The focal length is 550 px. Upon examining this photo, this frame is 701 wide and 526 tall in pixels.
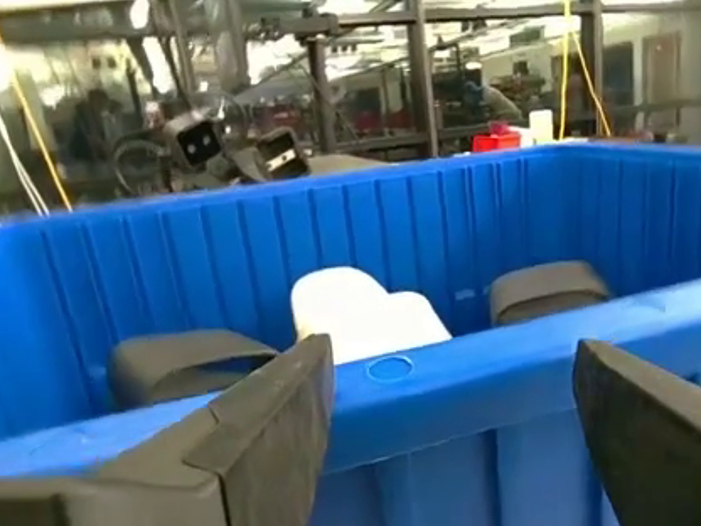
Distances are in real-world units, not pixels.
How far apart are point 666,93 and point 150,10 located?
355.0 cm

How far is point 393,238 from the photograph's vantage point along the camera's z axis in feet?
1.740

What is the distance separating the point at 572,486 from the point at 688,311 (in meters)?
0.055

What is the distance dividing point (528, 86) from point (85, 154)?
2.863m

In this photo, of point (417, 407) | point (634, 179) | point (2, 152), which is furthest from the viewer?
point (2, 152)

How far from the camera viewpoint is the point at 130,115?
10.748ft

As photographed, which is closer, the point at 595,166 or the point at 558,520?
the point at 558,520

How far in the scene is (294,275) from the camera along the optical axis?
1.690 feet

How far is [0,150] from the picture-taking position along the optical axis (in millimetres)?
3159

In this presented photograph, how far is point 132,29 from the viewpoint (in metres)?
3.191

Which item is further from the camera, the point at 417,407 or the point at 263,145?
the point at 263,145

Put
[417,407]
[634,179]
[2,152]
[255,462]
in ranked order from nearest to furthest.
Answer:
[255,462]
[417,407]
[634,179]
[2,152]

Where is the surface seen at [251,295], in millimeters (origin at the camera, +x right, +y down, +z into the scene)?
(-89, 30, 511)

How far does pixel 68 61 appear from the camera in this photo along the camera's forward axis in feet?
10.346

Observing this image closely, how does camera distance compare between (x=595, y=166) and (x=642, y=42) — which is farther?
(x=642, y=42)

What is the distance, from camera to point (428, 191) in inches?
20.83

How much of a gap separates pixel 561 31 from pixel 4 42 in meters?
3.405

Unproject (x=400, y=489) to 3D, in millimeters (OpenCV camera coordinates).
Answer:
(12, 55, 132)

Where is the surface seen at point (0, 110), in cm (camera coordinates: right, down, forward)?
(-186.9, -82.0, 311.9)

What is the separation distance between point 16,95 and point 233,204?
3246 millimetres

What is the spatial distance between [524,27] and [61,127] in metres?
2.972

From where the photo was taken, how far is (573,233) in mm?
539

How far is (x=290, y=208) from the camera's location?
1.643ft
